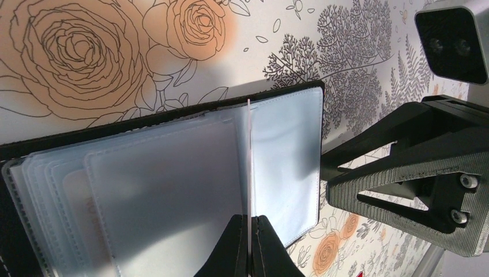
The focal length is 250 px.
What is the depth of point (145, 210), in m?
0.086
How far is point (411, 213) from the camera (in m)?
0.138
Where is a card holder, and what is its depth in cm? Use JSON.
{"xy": [128, 197], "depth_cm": 8.1}
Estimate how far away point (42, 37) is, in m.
0.068
